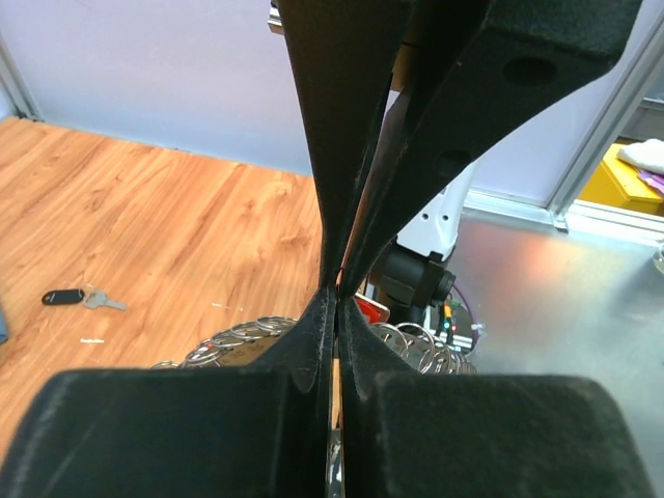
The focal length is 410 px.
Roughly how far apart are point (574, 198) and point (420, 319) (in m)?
0.394

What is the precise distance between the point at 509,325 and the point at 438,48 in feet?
1.727

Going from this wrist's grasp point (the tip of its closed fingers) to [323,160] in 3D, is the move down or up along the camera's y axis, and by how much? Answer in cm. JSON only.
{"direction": "up", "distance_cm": 4.1}

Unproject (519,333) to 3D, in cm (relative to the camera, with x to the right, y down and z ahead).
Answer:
(23.7, 10.6, 52.9)

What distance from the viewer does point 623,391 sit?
0.485 metres

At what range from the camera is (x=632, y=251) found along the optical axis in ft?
2.153

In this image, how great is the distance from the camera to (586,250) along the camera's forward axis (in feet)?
2.130

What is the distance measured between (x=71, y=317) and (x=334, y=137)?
0.513 metres

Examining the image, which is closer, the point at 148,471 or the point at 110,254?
the point at 148,471

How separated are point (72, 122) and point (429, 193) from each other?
92.2 cm

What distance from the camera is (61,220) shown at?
582mm

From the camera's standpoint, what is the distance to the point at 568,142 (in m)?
0.630

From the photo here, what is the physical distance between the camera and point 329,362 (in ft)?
0.299

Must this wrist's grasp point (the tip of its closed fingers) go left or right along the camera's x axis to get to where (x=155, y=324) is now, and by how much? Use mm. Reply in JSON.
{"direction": "left", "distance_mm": 220}

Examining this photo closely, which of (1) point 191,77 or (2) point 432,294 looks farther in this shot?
(1) point 191,77

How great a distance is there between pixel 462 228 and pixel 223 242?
1.228ft

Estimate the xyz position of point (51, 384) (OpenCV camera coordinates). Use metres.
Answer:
(-0.025, 0.011, 0.034)

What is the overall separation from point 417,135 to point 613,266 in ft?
2.255

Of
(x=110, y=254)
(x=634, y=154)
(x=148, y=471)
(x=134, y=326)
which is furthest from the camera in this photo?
(x=634, y=154)

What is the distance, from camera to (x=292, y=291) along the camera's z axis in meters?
0.538

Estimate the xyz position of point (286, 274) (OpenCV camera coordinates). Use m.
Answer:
(-0.071, 0.030, 0.556)

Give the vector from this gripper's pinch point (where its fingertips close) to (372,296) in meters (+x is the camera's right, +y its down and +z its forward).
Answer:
(0.046, 0.039, 0.386)

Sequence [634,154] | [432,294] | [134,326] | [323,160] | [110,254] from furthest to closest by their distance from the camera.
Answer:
1. [634,154]
2. [110,254]
3. [134,326]
4. [432,294]
5. [323,160]

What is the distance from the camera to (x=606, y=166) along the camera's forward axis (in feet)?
3.381

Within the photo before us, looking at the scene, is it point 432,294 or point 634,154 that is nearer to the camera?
point 432,294

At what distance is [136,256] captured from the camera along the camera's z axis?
1.807ft

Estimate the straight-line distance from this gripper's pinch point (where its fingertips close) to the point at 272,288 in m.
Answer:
0.399
